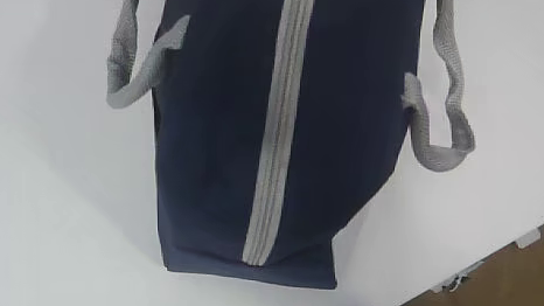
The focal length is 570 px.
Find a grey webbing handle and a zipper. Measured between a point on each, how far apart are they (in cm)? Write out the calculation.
Grey webbing handle: pixel (437, 158), depth: about 33.8 cm
Zipper: pixel (265, 218), depth: about 29.4 cm
Gap in the image plane: about 10.6 cm
Depth gap = 33.8 - 29.4 = 4.4 cm
Distance = sqrt(gap in the image plane^2 + depth gap^2) = sqrt(10.6^2 + 4.4^2) = 11.5 cm
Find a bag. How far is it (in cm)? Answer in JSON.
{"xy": [242, 173], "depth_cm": 28.7}
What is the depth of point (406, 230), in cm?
46.9
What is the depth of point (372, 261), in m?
0.460
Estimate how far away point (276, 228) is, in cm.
29.7
